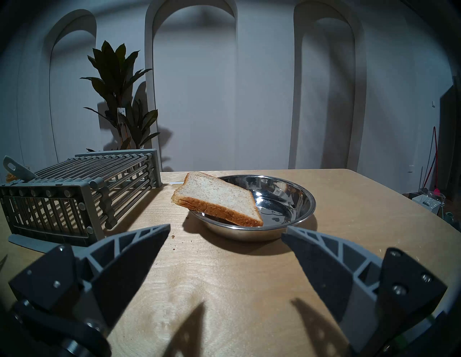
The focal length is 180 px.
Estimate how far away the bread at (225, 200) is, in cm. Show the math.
Actual size ≈ 12.6 cm
Endpoints: (180, 186), (258, 211)
Apparent size = √((258 - 180)² + (211 - 186)²) = 82 px
Distance from the camera = focal length × actual size / apparent size = 180 × 12.6 / 82 = 27.7 cm
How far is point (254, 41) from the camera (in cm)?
135.4
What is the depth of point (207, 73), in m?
1.579
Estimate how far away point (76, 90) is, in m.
1.513
